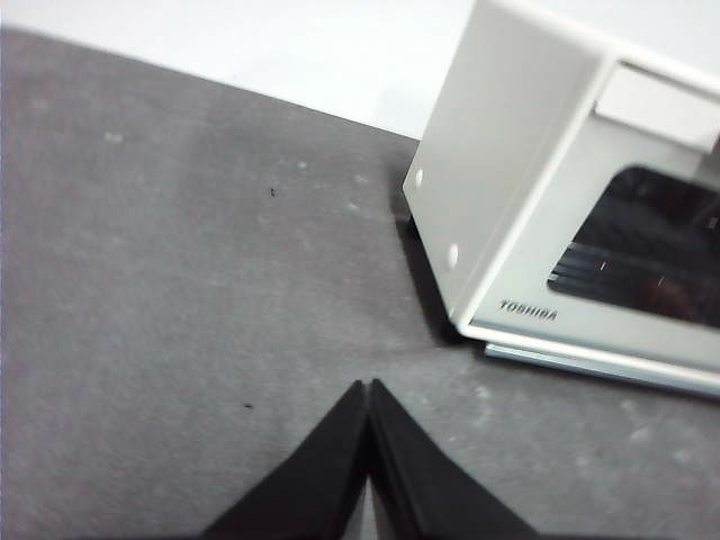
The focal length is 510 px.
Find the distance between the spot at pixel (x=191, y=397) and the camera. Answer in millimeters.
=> 254 mm
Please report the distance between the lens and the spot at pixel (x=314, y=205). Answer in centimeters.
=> 46.7 cm
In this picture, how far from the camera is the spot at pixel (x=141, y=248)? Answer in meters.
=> 0.336 m
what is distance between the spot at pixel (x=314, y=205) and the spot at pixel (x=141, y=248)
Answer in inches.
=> 6.7 in
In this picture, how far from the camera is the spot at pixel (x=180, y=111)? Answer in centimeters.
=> 54.1 cm
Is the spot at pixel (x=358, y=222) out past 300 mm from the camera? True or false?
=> True
